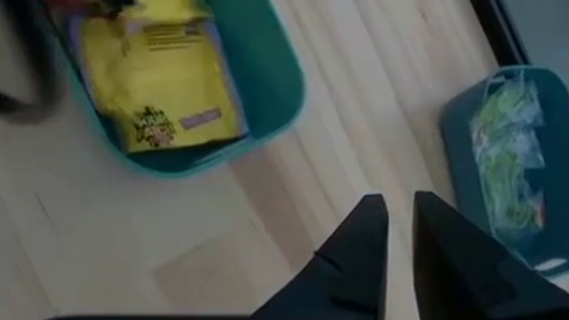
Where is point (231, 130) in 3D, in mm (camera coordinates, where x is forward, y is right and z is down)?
(280, -29, -17)

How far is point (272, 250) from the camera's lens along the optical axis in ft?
0.987

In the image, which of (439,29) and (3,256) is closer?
(3,256)

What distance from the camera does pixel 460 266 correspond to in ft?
0.222

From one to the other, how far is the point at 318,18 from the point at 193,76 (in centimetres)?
11.6

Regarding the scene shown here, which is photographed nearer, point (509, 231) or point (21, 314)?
point (21, 314)

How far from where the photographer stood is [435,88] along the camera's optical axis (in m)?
0.379

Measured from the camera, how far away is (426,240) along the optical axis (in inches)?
3.23

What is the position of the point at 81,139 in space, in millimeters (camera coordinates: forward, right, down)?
(267, -107, -11)

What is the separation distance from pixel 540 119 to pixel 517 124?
3.5 centimetres

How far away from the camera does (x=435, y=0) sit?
0.396 meters

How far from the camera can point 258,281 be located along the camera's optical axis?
0.294m

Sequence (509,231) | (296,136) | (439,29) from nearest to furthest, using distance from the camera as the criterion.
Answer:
(296,136) < (509,231) < (439,29)

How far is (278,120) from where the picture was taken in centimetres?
26.1

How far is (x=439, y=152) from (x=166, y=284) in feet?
0.733

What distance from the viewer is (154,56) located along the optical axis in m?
0.264

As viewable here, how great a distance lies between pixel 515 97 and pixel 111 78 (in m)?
0.274

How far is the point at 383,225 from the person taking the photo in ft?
0.277

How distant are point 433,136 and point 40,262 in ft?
0.900

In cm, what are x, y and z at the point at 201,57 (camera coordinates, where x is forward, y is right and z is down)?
(27.8, -4.7, -5.9)

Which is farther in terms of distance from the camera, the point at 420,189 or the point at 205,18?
the point at 420,189

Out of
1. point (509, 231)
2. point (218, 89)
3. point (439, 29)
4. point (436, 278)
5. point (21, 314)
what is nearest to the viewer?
point (436, 278)
